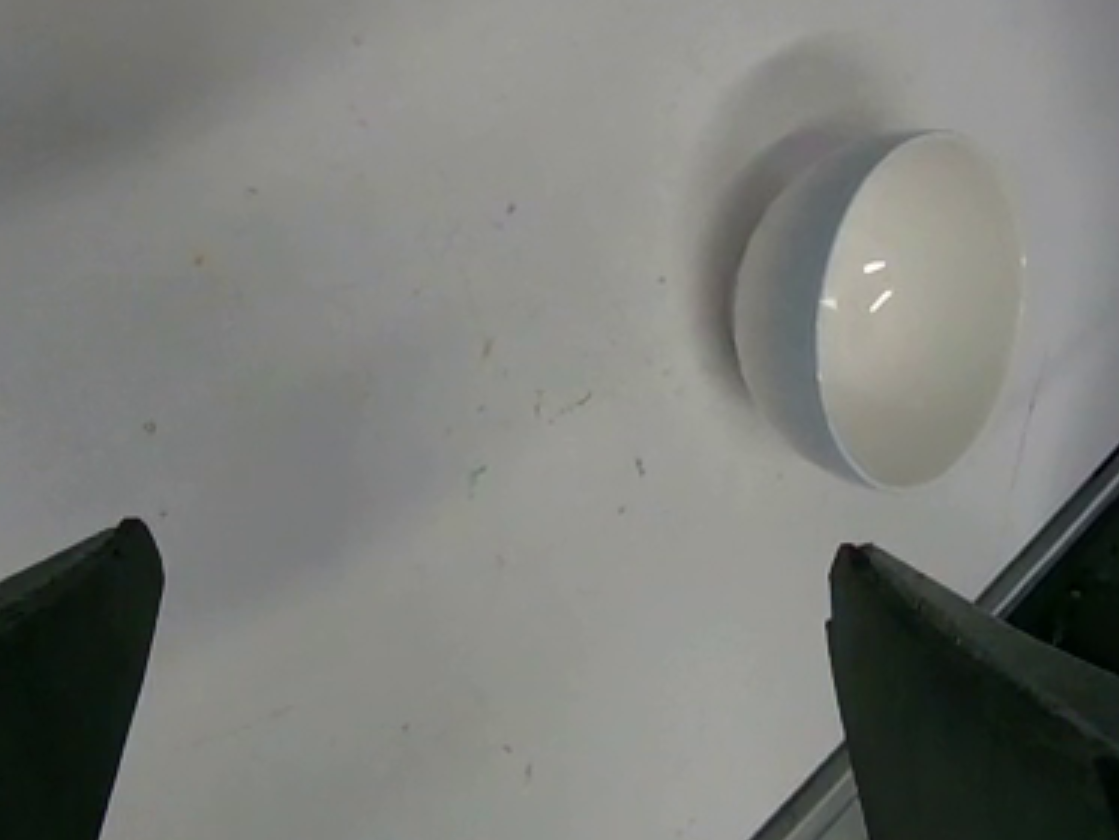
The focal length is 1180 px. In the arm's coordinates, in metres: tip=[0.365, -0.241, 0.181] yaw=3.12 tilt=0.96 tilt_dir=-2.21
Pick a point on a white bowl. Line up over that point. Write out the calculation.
White bowl: pixel (877, 295)
Where the gripper would land: (70, 414)
Gap right in the image ≈ 0.282 m
Gap up in the image ≈ 0.024 m
Image right, in the arm's axes = (cos(yaw), sin(yaw)) = (cos(3.12), sin(3.12)) = (-1.000, 0.022)
Image up, in the arm's axes = (-sin(yaw), cos(yaw)) = (-0.022, -1.000)
Move = gap right × image right + gap up × image up = 0.282 × (-1.000, 0.022) + 0.024 × (-0.022, -1.000) = (-0.283, -0.018) m
Target = tip + move = (0.365, -0.241) + (-0.283, -0.018) = (0.082, -0.259) m
Distance to move = √((-0.283)² + (-0.018)²) = 0.284 m
Lined up before the move (within 0.02 m)? 0.284 ≥ 0.02, so no
